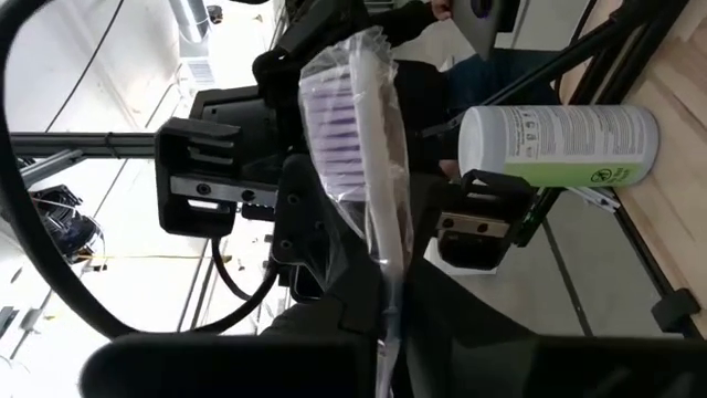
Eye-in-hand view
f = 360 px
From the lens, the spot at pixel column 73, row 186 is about 89.9 in away.
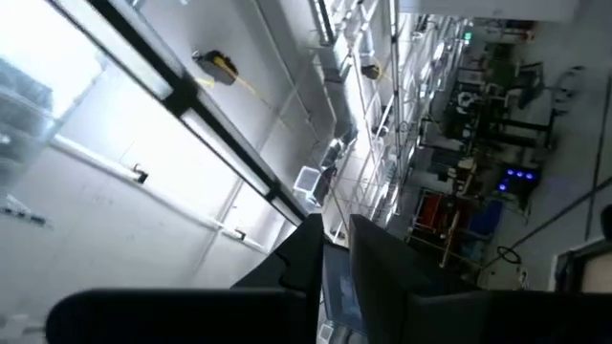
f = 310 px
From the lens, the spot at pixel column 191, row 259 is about 116.6 in away.
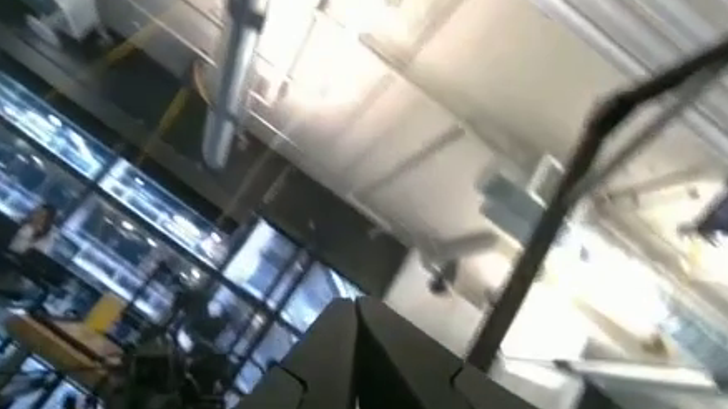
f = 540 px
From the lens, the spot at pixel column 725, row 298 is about 116.5 in away.
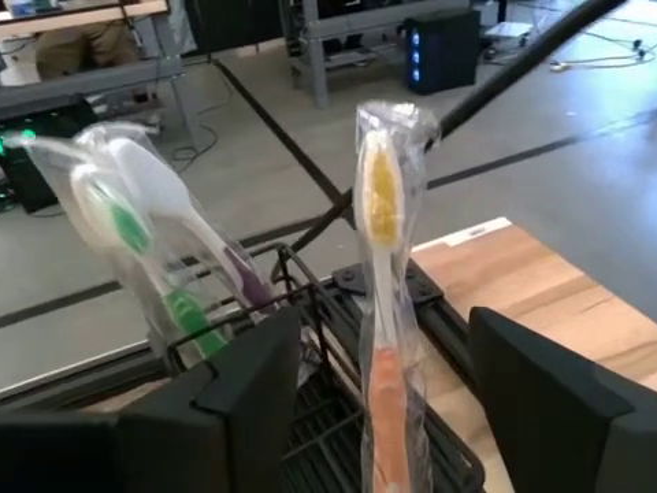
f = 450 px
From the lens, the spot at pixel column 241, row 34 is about 179.1 in away.
